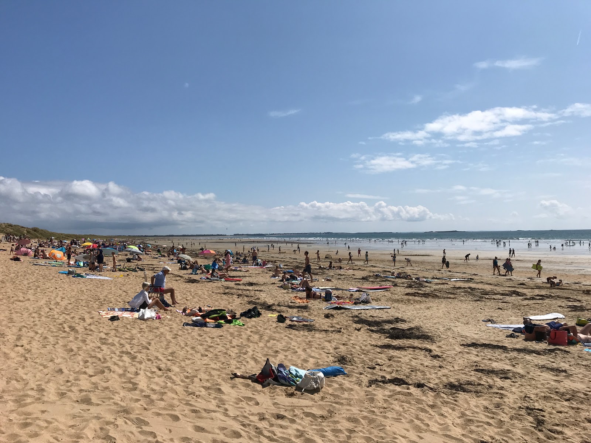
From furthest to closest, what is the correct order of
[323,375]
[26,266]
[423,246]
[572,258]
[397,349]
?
[423,246] → [572,258] → [26,266] → [397,349] → [323,375]

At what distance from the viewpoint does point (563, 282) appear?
74.6 ft

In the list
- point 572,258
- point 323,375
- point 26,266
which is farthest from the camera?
point 572,258

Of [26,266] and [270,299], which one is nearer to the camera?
[270,299]

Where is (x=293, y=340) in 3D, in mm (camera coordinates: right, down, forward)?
(-42, 3044, 8898)

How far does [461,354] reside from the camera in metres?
8.23

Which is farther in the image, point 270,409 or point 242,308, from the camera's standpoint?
point 242,308

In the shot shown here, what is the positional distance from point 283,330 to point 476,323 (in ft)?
21.9

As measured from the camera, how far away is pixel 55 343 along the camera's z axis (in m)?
7.44

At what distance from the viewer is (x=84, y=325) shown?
8891mm

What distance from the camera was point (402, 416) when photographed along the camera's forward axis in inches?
205

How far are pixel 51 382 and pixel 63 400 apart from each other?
33.1 inches

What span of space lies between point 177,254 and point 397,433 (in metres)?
33.4

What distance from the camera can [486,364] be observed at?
297 inches

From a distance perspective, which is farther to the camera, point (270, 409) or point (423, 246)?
point (423, 246)

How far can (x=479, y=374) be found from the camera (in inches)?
273

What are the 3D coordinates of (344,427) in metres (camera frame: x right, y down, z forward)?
(0.67, 2.84, 4.81)

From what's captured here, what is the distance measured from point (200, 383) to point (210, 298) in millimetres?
8786

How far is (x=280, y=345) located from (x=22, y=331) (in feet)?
19.2

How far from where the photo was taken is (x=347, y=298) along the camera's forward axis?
1570 centimetres

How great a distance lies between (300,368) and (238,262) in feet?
83.6

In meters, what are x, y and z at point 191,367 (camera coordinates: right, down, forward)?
(-1.99, 2.81, 6.72)

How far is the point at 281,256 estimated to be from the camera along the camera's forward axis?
46.9m
